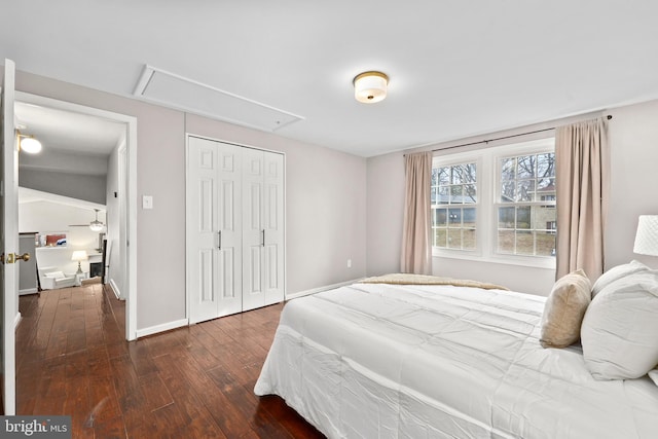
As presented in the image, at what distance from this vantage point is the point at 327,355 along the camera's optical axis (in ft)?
5.10

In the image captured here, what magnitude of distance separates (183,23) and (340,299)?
2015mm

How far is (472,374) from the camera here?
111cm

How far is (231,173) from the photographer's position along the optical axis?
3477 mm

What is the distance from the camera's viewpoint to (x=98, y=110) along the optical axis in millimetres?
2553

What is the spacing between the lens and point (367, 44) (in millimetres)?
1894

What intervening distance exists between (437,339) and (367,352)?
0.35 meters

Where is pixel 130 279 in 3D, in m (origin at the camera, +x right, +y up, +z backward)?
(-1.94, -0.58, -2.75)

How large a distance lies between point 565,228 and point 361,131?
8.60 feet

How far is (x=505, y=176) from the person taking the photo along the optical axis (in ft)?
12.3

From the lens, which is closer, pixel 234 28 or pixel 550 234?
pixel 234 28

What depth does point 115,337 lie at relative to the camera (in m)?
2.83

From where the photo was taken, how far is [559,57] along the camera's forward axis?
2.02 metres

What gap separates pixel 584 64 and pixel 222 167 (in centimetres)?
349

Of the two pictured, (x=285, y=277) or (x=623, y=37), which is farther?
(x=285, y=277)

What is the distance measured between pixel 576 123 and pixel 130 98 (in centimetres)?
464

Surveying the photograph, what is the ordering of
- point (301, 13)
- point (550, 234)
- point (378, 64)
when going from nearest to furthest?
point (301, 13) < point (378, 64) < point (550, 234)

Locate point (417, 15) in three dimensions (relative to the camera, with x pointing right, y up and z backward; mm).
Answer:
(516, 1182, -1633)

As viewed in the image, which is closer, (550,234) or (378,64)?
(378,64)

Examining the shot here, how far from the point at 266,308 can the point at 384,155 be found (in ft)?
10.5

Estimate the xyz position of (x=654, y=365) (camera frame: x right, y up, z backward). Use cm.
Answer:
(117, -52, -101)

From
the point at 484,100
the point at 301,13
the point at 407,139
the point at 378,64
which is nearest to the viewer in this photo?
the point at 301,13

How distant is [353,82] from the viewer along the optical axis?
2.42 metres
